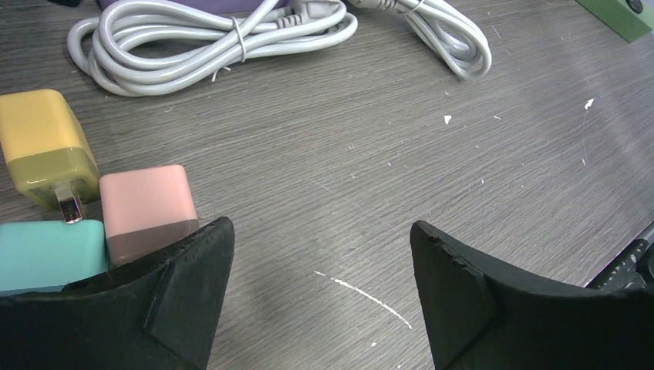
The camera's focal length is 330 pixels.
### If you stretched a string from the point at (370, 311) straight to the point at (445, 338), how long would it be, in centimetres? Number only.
11.8

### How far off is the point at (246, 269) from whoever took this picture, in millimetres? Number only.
196

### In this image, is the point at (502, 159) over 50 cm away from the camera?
Nope

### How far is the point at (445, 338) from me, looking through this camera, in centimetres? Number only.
10.5

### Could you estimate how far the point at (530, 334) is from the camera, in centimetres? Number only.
6.2

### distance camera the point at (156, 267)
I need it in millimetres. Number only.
89

